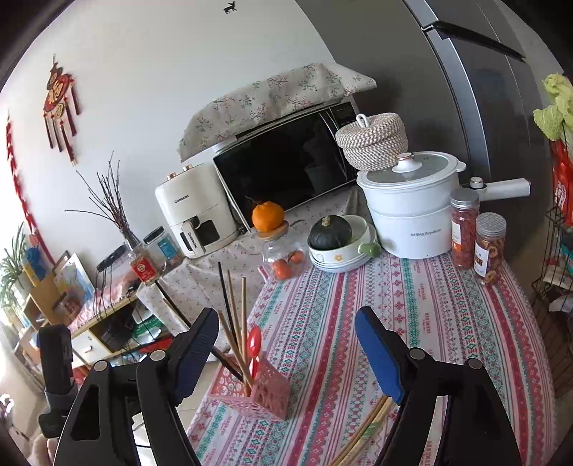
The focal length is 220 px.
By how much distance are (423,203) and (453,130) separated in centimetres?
32.2

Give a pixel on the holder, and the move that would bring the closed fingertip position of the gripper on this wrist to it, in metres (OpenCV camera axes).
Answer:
(258, 394), offset (-0.038, 0.138, 0.100)

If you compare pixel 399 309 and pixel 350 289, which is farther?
pixel 350 289

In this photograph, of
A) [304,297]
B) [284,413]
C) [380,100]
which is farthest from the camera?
[380,100]

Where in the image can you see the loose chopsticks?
(362, 433)

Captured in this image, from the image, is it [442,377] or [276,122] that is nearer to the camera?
[442,377]

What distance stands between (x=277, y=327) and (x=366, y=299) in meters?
0.19

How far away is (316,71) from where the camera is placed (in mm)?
460

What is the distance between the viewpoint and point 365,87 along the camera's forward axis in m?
0.46

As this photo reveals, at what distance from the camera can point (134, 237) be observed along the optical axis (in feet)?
2.78

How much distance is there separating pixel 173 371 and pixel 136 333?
1032 millimetres

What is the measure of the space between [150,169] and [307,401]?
99.7cm

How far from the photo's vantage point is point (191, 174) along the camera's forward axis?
2.010ft

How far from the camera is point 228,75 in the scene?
2.232 ft

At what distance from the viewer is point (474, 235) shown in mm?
278

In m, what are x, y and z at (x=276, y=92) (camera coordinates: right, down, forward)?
(-0.031, -0.425, 0.477)

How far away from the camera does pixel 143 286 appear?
721 mm

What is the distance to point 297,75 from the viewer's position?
0.46 metres

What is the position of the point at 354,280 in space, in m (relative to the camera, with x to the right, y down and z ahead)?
(0.143, 0.060, 0.458)
